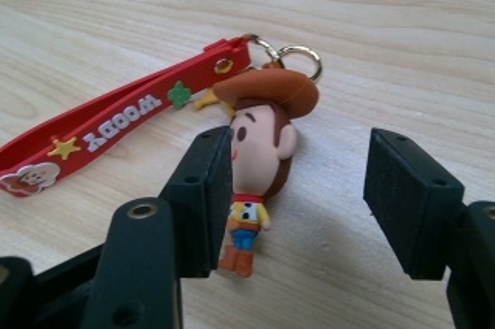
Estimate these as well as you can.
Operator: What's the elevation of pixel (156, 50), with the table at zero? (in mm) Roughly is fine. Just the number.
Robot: 0
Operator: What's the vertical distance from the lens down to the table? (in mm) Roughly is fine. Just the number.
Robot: 126
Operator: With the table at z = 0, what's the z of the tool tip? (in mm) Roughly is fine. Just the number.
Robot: 23
